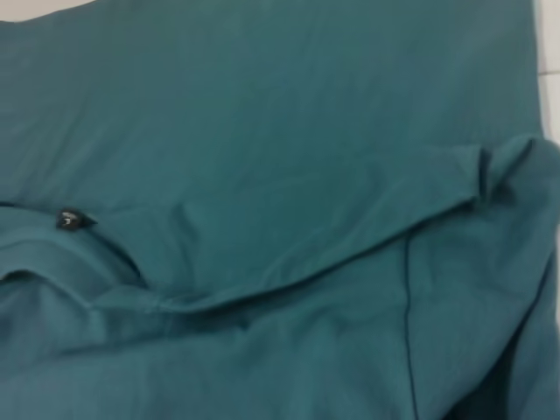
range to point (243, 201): 0.316 metres
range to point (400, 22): 0.358 metres
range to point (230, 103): 0.372 metres
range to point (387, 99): 0.322 metres
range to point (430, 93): 0.312 metres
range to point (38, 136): 0.431 metres
